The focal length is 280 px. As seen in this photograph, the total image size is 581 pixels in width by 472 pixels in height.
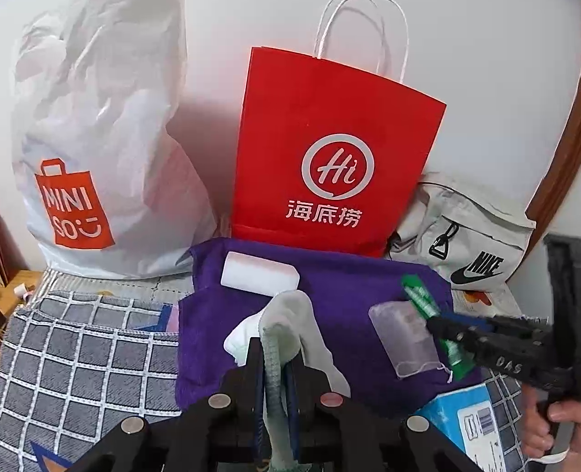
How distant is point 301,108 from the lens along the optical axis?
0.27 metres

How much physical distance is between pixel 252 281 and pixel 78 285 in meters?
0.23

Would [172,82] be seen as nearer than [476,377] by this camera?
Yes

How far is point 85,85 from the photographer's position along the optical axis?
0.15 meters

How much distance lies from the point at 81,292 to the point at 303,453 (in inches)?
13.27

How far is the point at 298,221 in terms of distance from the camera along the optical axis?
0.36 m

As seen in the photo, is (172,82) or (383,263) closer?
(172,82)

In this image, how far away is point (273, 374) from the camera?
9.2cm

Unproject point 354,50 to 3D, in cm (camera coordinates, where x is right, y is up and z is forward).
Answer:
(9.3, 26.7, 32.9)

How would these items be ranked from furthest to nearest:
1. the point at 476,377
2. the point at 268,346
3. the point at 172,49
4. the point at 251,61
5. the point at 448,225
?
the point at 448,225 > the point at 476,377 > the point at 251,61 > the point at 172,49 > the point at 268,346

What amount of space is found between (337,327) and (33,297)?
0.40m

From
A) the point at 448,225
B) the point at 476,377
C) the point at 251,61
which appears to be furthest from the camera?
the point at 448,225

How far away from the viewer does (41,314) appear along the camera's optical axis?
0.738ft

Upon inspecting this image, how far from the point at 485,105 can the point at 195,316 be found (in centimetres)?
57.4

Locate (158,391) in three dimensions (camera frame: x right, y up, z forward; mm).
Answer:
(-126, -146, 216)

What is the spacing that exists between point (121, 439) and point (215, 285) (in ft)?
0.81

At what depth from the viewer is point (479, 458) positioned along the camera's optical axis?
16.3cm

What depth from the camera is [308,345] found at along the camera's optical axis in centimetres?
11.3

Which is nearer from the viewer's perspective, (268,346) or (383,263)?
(268,346)

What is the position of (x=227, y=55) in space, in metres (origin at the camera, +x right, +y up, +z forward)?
(-0.078, 0.247, 0.314)

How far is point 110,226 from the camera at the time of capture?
0.23 meters

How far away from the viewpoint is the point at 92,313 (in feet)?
0.84

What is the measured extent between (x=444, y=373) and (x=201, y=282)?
0.32m
